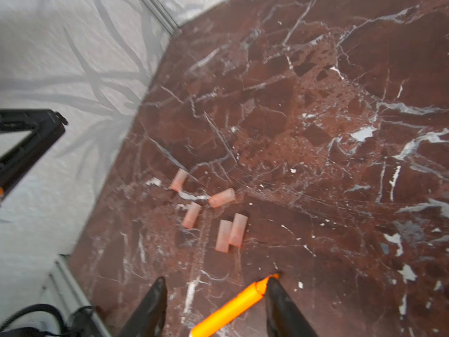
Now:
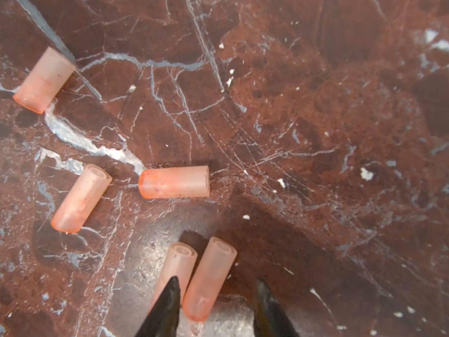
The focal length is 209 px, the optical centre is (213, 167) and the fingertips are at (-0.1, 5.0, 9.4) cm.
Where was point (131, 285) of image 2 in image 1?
[211, 247]
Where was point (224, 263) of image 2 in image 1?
[242, 220]
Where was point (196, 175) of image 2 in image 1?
[228, 192]
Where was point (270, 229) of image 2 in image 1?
[260, 205]
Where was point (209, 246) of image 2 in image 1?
[235, 216]
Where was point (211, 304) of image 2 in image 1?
[240, 239]
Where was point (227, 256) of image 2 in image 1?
[242, 217]
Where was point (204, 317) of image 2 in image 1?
[239, 245]
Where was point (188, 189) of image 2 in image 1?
[226, 199]
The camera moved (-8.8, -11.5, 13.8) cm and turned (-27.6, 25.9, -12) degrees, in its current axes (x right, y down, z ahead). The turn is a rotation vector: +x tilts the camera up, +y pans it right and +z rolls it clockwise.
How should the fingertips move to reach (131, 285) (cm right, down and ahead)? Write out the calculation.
Match in image 1: (211, 247)
Lens distortion: small
With the camera's turn undone = (211, 247) rotated by (27.6, -25.9, 12) degrees = (104, 132)
Disparity in y = 132 − 285 = -153 px
Pixels from centre = 132 − 167 = -35 px
Depth = (focal length × move down − pixels from centre × move ahead) ÷ disparity = (209 × (-11.5) − (-35) × 13.8) ÷ (-153) = (-2403.5 − (-483)) ÷ (-153) = -1920.5 ÷ (-153) = 12.6 cm
Right of the camera ≈ -4.9 cm
Down from the camera ≈ 6.7 cm
From the fingertips = (right, down, depth) − fingertips = (-4.9, 6.7, 12.6) − (-0.1, 5.0, 9.4) = (-4.8, 1.7, 3.2) cm
Between the fingers? no
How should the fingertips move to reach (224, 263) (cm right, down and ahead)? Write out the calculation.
Match in image 1: (242, 220)
Lens distortion: small
With the camera's turn undone = (242, 220) rotated by (27.6, -25.9, 12) degrees = (143, 111)
Disparity in y = 111 − 263 = -152 px
Pixels from centre = 111 − 167 = -56 px
Depth = (focal length × move down − pixels from centre × move ahead) ÷ disparity = (209 × (-11.5) − (-56) × 13.8) ÷ (-152) = (-2403.5 − (-772.8)) ÷ (-152) = -1630.7 ÷ (-152) = 10.7 cm
Right of the camera ≈ 0.6 cm
Down from the camera ≈ 4.6 cm
From the fingertips = (right, down, depth) − fingertips = (0.6, 4.6, 10.7) − (-0.1, 5.0, 9.4) = (0.7, -0.4, 1.3) cm
Between the fingers? maybe
